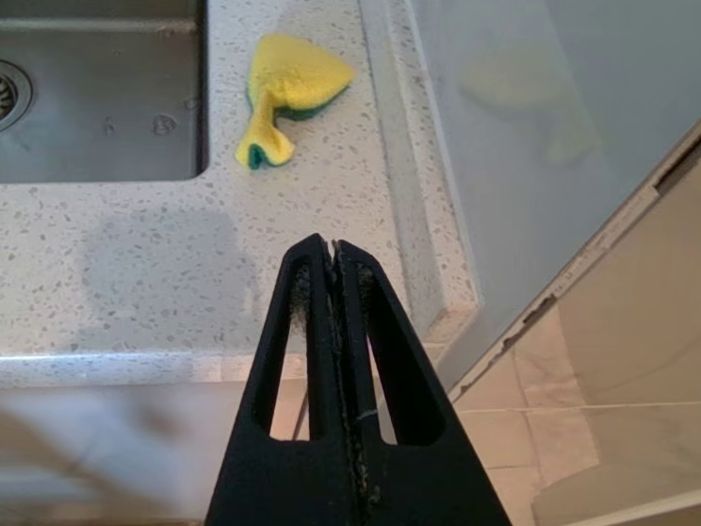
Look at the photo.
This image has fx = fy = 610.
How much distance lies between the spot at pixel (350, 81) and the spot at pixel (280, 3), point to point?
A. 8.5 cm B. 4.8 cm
A.
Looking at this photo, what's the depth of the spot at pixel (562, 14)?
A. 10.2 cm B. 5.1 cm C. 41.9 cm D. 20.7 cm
D.
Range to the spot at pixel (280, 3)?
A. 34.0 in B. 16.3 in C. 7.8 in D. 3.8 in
B.
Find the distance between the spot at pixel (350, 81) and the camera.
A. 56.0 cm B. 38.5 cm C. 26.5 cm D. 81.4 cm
B.
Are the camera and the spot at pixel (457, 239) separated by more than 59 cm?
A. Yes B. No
B.
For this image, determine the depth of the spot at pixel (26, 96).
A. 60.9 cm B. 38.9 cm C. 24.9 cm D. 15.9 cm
A.
